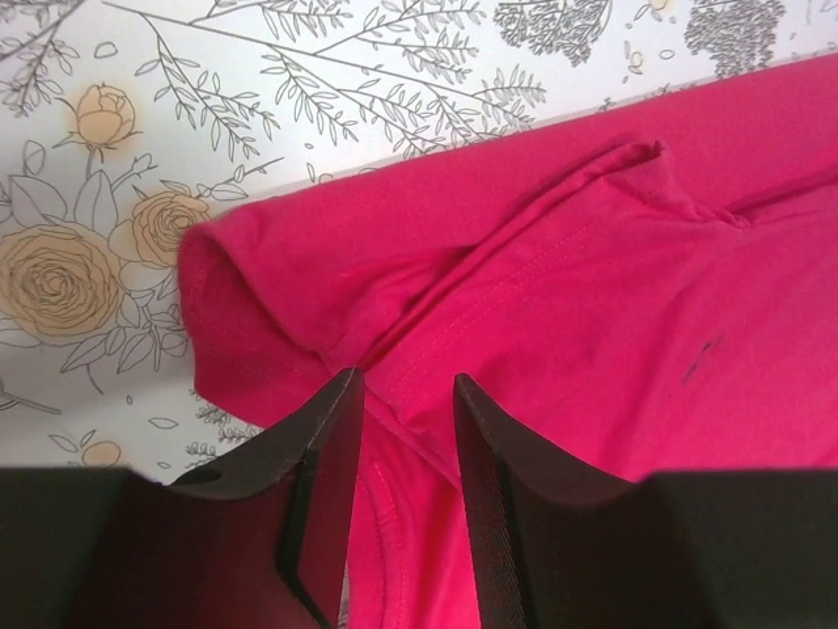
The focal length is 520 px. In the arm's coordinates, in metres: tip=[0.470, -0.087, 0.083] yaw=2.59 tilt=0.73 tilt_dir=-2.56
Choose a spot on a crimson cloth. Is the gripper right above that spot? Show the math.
Crimson cloth: pixel (647, 315)
Spot straight below the gripper: (360, 339)
Gap right in the picture ≈ 0.130 m
Gap up in the picture ≈ 0.002 m
Picture right, in the arm's axes = (cos(yaw), sin(yaw)) = (cos(2.59), sin(2.59)) = (-0.852, 0.524)
Picture up, in the arm's axes = (-sin(yaw), cos(yaw)) = (-0.524, -0.852)
Move = gap right × picture right + gap up × picture up = 0.130 × (-0.852, 0.524) + 0.002 × (-0.524, -0.852) = (-0.112, 0.066) m
New position = tip + move = (0.470, -0.087) + (-0.112, 0.066) = (0.358, -0.021) m
Length of the move = √((-0.112)² + 0.066²) = 0.130 m
Lined up (within 0.02 m)? 0.130 ≥ 0.02, so no
